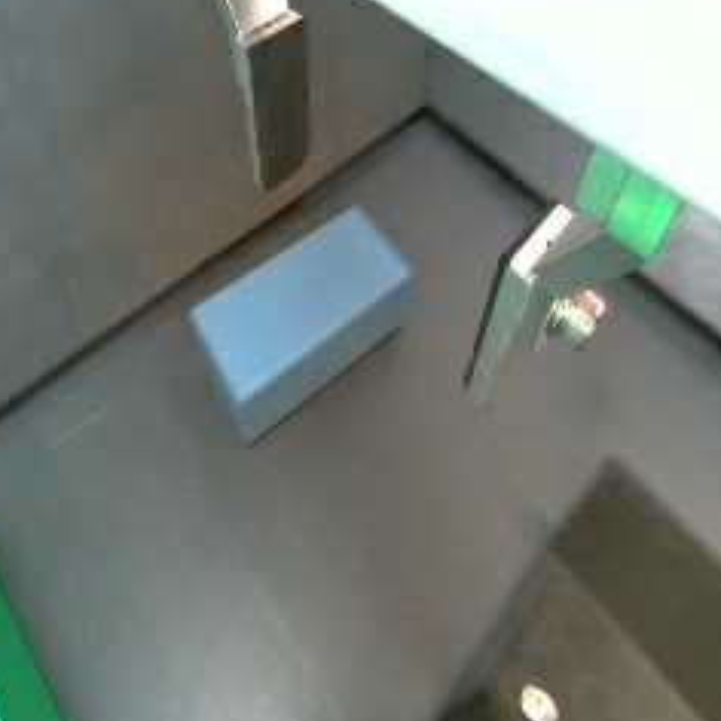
1. How much further from the lens than point column 502, row 307 is point column 698, row 410? Give it in centimetres. No need to be exact. Use a full sentence.
Measured from the camera, point column 698, row 410 sits behind point column 502, row 307 by 14 centimetres.
2. distance point column 502, row 307 and point column 698, row 410
Give it in centimetres. No need to be exact. Use a full sentence.
A straight line from point column 502, row 307 to point column 698, row 410 would be 20 centimetres long.
3. Please give distance of point column 679, row 401 from point column 441, row 514. Give it in centimetres. No need to be exact. Use a full sentence.
Point column 679, row 401 and point column 441, row 514 are 14 centimetres apart.
4. Verify: point column 441, row 514 has smaller depth from the camera than point column 456, row 230.
yes
5. closest to cam between point column 679, row 401 and point column 600, row 117? Use a full sentence.
Depth-wise, of point column 679, row 401 and point column 600, row 117, the nearer is point column 600, row 117.
6. Not the pixel distance, the real one: how far is point column 456, row 230 from point column 600, row 117? Give it in centimetres. No need to be exact. Use a full sentence.
distance from point column 456, row 230 to point column 600, row 117 is roughly 24 centimetres
7. From the camera, how far is point column 123, row 181? Give it in centimetres. No need to be exact. Use a full sentence.
From the lens, point column 123, row 181 is about 24 centimetres away.
